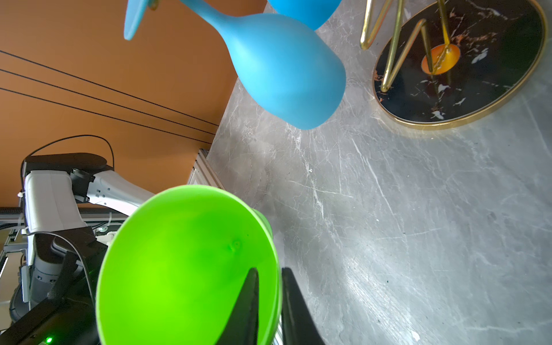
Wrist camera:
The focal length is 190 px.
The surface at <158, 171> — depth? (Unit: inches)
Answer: 27.3 inches
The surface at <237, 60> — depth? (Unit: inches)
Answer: 6.0 inches
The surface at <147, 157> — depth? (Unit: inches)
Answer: 25.6 inches
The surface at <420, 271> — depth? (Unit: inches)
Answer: 9.4 inches
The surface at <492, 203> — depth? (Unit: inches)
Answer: 8.1 inches
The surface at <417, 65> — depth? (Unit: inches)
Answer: 10.0 inches
